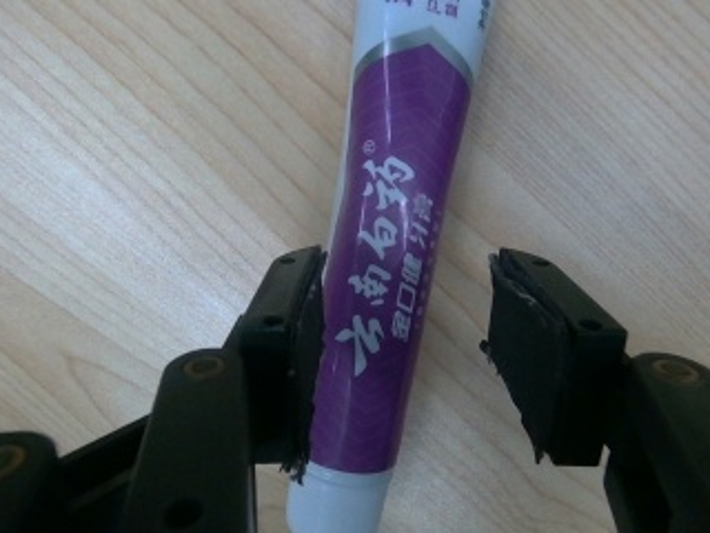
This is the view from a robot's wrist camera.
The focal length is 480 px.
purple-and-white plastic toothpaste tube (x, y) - (396, 276)
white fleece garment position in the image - Not in frame.
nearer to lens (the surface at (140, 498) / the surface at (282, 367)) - The surface at (140, 498).
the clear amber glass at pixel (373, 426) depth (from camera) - Not visible.
